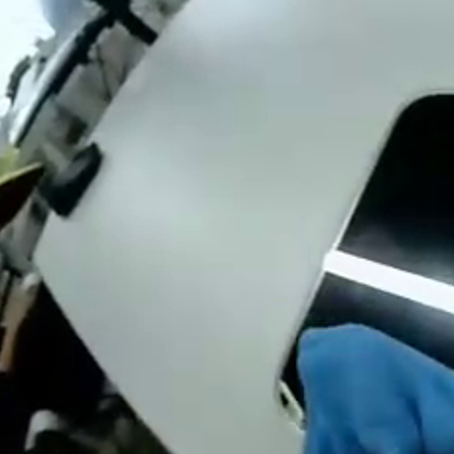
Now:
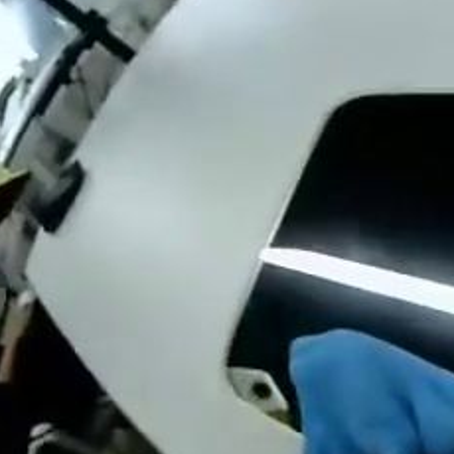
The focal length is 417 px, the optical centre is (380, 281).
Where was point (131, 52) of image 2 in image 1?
[152, 34]
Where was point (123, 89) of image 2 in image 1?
[142, 74]
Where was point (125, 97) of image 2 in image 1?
[144, 83]
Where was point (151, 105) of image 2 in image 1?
[175, 88]
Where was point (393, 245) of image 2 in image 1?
out of view
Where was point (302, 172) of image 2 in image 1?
[359, 172]
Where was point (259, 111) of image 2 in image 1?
[303, 101]
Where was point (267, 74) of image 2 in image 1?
[310, 61]
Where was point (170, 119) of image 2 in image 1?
[198, 104]
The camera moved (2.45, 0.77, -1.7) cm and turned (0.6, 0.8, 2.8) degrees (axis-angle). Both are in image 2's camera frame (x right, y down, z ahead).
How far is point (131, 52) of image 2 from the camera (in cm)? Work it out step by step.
Same point in image 1: (152, 34)
Lens distortion: too large to triangulate
Estimated depth ~ 71.0 cm
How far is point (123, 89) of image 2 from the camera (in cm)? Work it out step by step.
Same point in image 1: (142, 74)
Lens distortion: too large to triangulate
Estimated depth ~ 47.2 cm
